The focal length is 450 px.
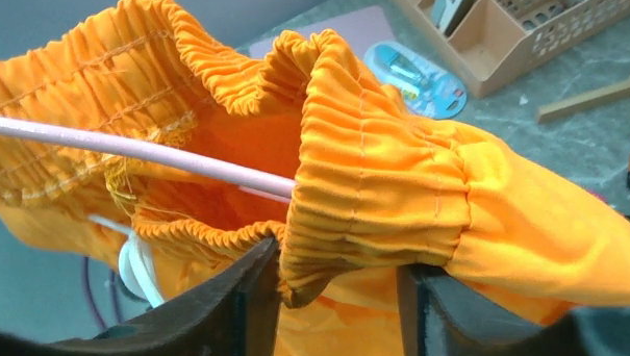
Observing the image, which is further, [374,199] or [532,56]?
[532,56]

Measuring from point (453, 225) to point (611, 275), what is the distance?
4.6 centimetres

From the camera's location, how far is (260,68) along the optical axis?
0.14m

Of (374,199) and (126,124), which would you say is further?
(126,124)

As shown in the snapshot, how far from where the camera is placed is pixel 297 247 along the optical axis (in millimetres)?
115

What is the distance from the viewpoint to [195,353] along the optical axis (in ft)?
0.21

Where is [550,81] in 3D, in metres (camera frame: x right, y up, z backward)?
(0.324, 0.133, -0.595)

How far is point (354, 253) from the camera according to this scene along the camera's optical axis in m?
0.12

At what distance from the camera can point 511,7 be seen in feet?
2.02

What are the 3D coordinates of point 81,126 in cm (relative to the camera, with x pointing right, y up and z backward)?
(-7.9, 1.7, -16.2)

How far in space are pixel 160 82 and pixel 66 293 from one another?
1.821 ft

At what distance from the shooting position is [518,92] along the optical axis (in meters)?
0.60

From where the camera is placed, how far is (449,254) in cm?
11.5

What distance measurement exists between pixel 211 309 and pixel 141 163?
0.09 meters

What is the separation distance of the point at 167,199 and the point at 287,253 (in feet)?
0.24

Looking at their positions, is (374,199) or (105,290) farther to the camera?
(105,290)

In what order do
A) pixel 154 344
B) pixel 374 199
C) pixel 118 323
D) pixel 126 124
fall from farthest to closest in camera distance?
pixel 118 323 → pixel 126 124 → pixel 374 199 → pixel 154 344

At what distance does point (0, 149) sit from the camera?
0.17 m

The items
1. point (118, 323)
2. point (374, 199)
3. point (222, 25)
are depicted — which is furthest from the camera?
point (222, 25)

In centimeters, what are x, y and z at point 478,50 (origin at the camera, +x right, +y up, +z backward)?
(23.6, 18.3, -63.4)

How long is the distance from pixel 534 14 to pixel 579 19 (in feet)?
0.29

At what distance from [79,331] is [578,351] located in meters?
0.66

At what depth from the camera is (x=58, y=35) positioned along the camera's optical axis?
0.64 metres
